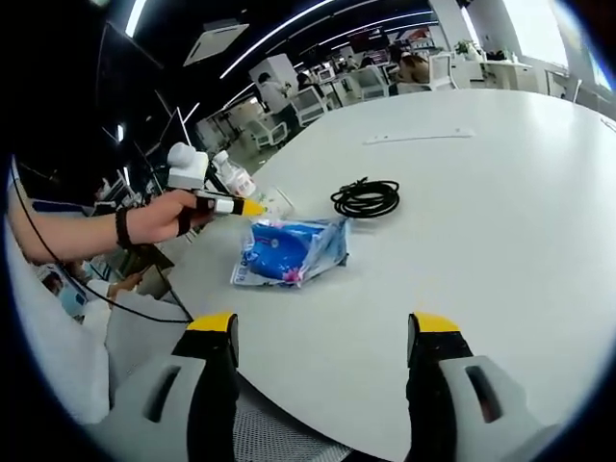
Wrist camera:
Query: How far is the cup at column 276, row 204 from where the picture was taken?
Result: 38.6 centimetres
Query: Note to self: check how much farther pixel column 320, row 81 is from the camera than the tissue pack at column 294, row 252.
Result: 269.4 centimetres
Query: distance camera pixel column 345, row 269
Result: 25.8 centimetres
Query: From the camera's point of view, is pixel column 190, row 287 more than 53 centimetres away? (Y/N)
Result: N
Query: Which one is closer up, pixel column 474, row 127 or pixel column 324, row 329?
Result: pixel column 324, row 329
